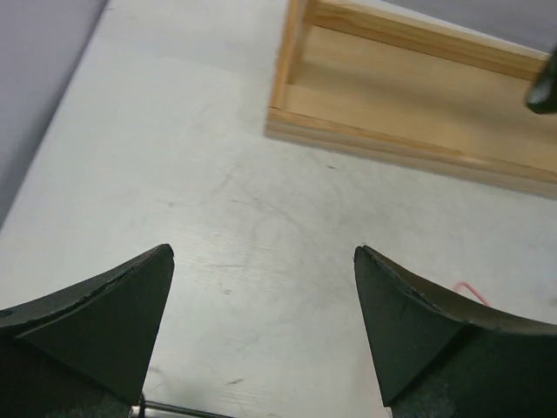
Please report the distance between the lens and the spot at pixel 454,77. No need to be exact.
58 centimeters
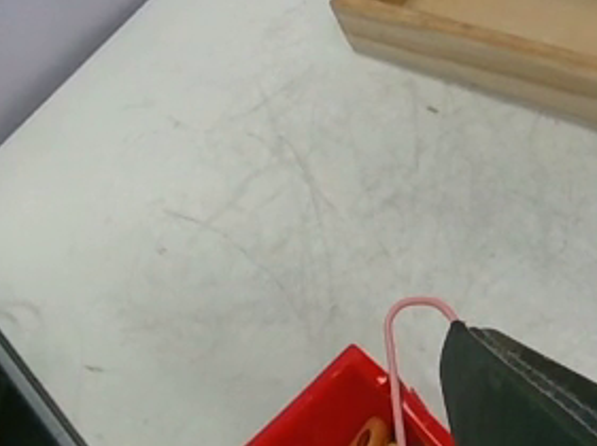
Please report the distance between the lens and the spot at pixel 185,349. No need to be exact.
58 centimeters
